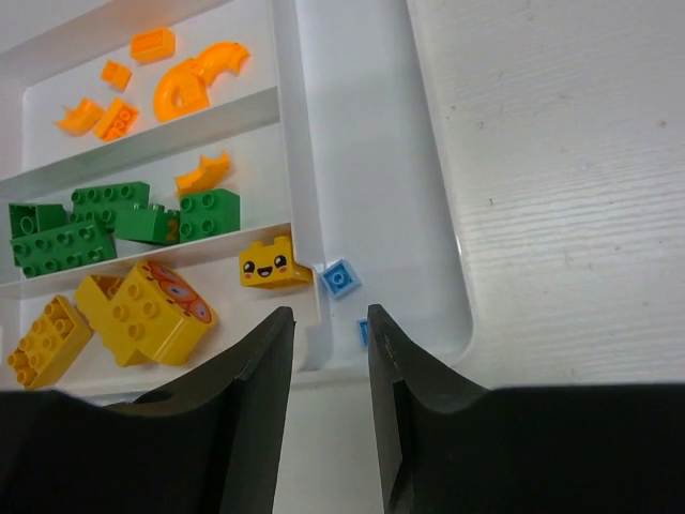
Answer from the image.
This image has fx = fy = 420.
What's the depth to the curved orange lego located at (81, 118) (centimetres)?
Roughly 32.0 centimetres
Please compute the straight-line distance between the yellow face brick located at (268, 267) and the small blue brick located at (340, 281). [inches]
Roughly 1.6 inches
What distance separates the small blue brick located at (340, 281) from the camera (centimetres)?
Roughly 23.2 centimetres
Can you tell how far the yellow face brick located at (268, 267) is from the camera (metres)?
Roughly 0.222 metres
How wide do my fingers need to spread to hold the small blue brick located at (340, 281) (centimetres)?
Roughly 1.7 centimetres
